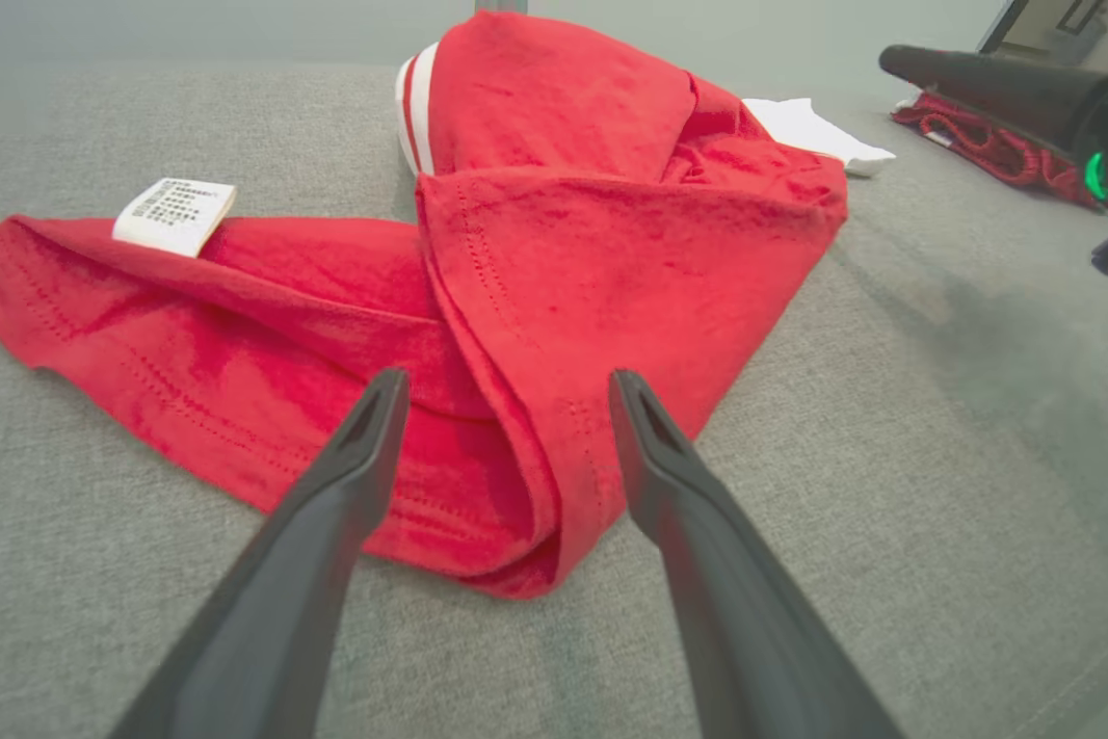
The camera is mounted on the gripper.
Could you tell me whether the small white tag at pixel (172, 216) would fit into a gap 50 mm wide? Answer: Yes
